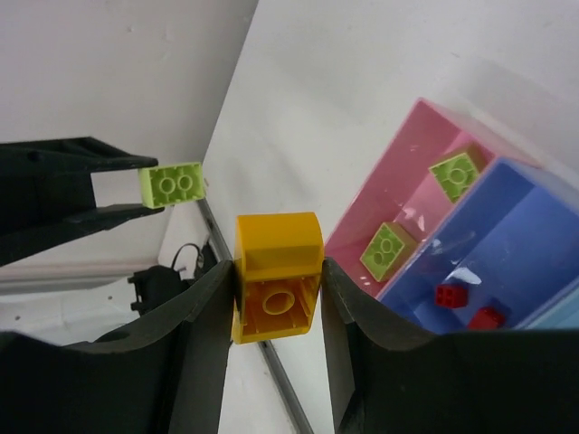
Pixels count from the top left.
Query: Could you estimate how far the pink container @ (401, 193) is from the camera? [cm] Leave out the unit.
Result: 32.2
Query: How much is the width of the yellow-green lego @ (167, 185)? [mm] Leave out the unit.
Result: 30
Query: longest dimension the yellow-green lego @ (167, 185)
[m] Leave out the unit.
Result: 0.048
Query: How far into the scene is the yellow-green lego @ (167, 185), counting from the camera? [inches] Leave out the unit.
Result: 11.2
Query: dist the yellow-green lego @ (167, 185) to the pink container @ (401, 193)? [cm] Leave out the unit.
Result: 20.1
